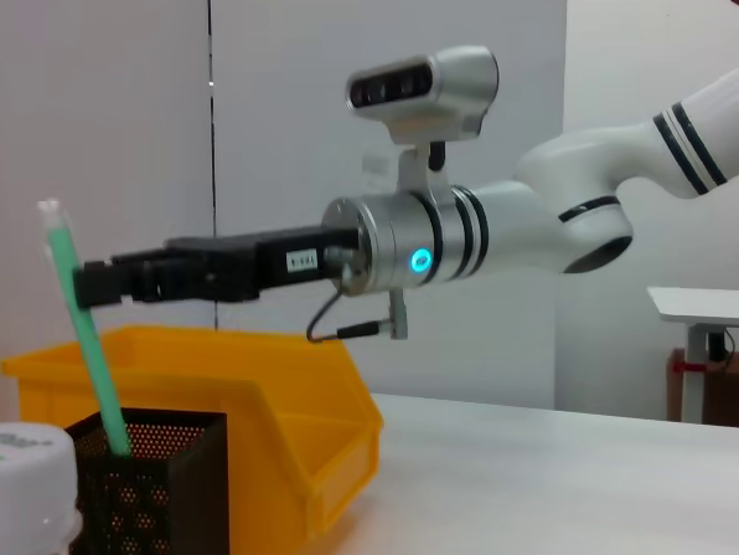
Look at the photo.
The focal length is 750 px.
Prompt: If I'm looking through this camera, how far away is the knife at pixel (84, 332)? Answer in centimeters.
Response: 36.2 centimeters

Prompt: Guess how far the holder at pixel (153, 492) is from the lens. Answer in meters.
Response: 0.337 meters

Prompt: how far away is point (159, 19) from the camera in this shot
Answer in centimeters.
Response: 77.8 centimeters

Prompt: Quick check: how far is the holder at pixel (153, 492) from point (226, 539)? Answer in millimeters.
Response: 79 millimeters

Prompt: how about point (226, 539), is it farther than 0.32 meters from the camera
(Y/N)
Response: Y

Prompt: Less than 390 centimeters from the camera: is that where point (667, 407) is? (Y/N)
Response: Y

